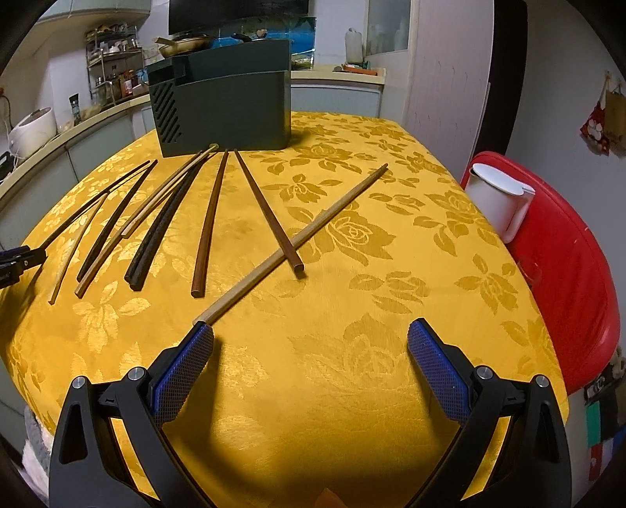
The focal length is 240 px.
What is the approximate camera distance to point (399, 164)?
0.29 metres

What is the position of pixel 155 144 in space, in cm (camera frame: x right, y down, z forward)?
(-31.6, -22.9, 37.9)

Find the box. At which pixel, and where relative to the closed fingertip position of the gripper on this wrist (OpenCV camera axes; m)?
[223,105], offset (-0.117, -0.237, 0.129)

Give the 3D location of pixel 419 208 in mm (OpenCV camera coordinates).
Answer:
(105, -47, 212)

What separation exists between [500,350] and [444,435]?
68mm

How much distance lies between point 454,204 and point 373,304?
0.565ft

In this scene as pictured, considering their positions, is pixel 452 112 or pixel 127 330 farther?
pixel 452 112

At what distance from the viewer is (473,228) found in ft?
0.64

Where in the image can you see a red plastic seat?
[567,274]

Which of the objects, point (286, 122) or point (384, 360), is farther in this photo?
point (286, 122)

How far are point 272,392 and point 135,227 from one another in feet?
0.63

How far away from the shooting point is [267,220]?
0.616 ft

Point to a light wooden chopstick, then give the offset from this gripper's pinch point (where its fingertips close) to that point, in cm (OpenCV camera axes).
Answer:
[297,242], offset (-1.0, -4.7, 3.8)

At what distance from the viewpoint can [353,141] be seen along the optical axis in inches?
13.58

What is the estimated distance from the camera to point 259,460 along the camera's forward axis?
2.90 inches

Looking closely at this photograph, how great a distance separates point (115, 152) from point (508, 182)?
1413 millimetres

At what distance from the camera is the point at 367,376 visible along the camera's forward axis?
0.10m

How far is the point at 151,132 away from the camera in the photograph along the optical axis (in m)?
0.47

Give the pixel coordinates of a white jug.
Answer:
[497,199]

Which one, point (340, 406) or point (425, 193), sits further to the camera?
point (425, 193)

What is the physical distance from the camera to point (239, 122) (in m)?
0.28
